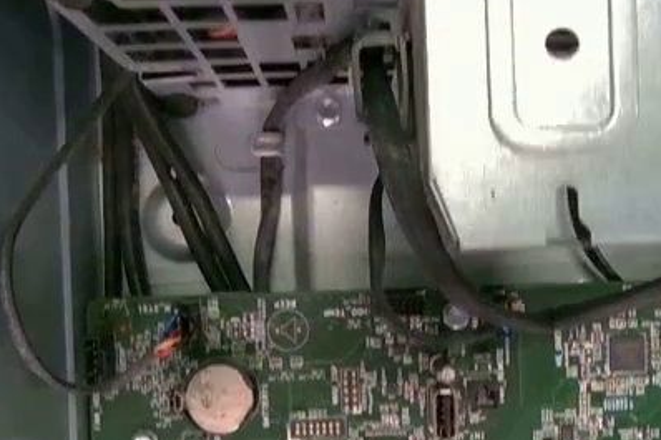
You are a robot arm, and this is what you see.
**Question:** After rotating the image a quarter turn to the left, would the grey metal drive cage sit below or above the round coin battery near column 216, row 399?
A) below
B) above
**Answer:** B) above

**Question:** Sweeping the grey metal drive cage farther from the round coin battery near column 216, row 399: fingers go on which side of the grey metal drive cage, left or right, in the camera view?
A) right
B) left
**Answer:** B) left

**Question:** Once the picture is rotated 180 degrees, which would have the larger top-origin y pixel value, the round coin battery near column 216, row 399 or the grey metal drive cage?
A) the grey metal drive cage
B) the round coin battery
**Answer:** A) the grey metal drive cage

